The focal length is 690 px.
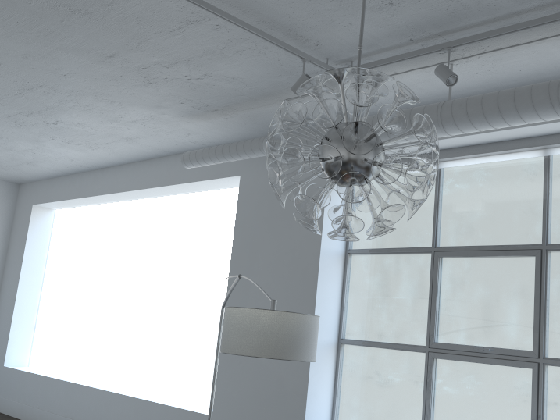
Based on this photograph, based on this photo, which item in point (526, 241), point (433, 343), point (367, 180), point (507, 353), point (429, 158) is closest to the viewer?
point (367, 180)

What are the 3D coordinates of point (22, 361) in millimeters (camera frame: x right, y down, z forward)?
(-3626, 2136, 9883)

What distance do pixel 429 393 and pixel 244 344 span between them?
107 inches

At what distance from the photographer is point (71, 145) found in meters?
7.81

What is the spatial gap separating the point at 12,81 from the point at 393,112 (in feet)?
15.4

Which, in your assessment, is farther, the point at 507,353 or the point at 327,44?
the point at 507,353

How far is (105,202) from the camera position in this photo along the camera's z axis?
9.25 meters

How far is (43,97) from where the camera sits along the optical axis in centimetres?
616

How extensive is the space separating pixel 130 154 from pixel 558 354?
13.8 metres

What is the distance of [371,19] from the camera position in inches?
158

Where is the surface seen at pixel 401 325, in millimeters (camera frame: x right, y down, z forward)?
(2828, 2687, 16177)

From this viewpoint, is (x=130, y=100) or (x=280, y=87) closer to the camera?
(x=280, y=87)

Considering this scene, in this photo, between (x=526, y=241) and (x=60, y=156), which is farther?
(x=526, y=241)

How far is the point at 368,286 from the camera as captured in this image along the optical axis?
52.2ft

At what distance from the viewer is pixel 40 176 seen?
9757mm

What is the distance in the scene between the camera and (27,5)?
14.2 ft

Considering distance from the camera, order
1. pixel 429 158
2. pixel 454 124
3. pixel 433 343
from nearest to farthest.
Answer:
pixel 429 158, pixel 454 124, pixel 433 343

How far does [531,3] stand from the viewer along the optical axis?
3642 millimetres

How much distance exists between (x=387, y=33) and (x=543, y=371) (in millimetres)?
2467

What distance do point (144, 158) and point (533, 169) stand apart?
43.7 feet

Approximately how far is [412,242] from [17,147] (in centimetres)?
1046

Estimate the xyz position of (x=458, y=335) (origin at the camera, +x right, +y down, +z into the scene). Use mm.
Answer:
(4312, 3032, 16752)

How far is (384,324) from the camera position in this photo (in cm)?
1572
